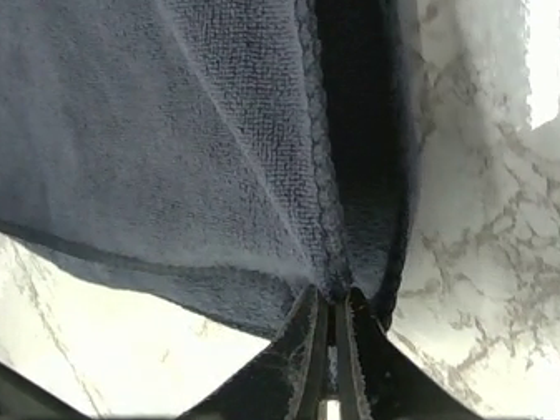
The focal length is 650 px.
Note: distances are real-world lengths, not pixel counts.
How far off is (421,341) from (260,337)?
0.066 m

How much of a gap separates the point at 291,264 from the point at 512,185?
6.8 cm

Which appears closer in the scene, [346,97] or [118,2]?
[346,97]

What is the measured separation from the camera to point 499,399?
0.162 m

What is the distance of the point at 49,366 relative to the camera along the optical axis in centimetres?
38.8

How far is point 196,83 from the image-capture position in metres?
0.184

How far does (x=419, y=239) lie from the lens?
0.159 metres

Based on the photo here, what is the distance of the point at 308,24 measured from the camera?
137 mm

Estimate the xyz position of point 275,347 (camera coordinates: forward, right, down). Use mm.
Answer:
(107, -1, 23)

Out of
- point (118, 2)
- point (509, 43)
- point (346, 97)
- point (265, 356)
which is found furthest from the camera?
point (118, 2)

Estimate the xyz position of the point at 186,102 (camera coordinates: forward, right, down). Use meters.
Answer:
(0.189, -0.026, -0.031)

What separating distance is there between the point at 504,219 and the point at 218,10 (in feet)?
0.264

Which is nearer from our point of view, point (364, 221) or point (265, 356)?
point (265, 356)

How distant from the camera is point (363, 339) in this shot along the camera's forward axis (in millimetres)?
108

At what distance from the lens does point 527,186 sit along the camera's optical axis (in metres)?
0.133

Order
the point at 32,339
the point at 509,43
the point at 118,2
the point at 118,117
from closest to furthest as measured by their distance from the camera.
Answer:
the point at 509,43 < the point at 118,2 < the point at 118,117 < the point at 32,339

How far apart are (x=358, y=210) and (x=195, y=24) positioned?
59 mm

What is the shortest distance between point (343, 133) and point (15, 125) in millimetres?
158

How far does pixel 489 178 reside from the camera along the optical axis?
0.139 metres

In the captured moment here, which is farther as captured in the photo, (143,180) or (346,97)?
(143,180)

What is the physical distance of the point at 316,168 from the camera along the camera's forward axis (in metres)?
0.140

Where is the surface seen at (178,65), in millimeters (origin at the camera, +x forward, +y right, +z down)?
(186, -28, -41)
